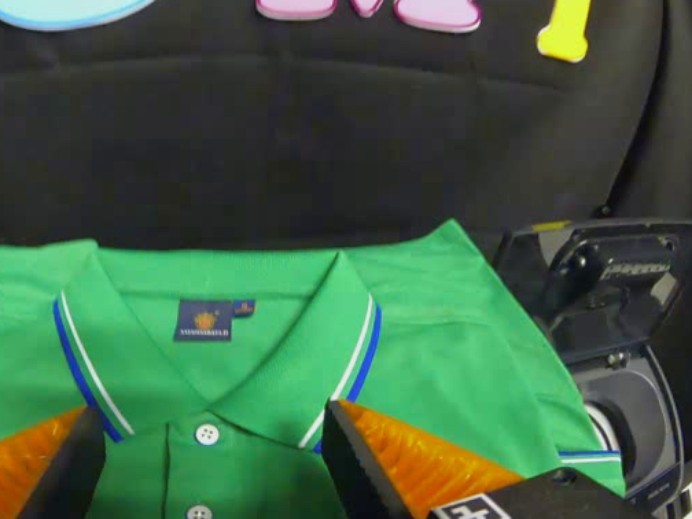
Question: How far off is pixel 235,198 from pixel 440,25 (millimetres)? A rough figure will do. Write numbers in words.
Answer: Four hundred seventy-three millimetres

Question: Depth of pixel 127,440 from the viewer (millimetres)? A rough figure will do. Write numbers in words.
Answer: One hundred fifty-three millimetres

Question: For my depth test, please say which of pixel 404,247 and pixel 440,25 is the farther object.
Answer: Pixel 440,25

